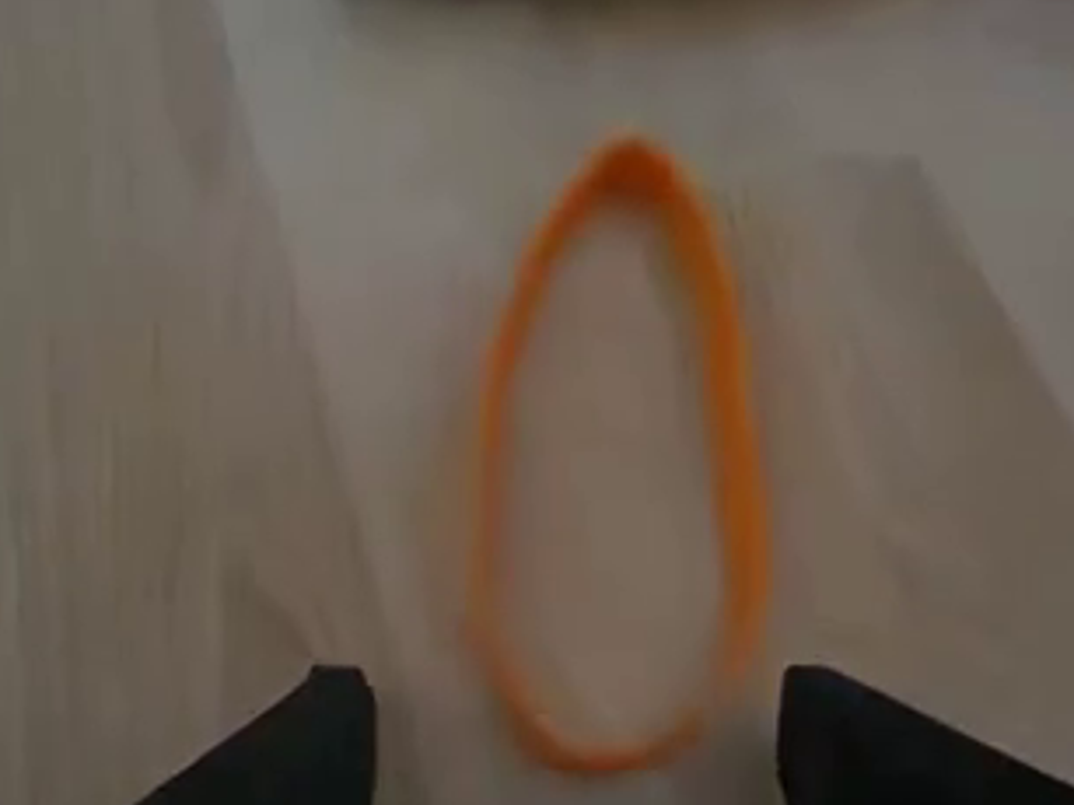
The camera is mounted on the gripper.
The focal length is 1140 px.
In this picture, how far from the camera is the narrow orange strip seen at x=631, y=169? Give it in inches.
5.4in.
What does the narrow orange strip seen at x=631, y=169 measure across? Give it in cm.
2.9cm.
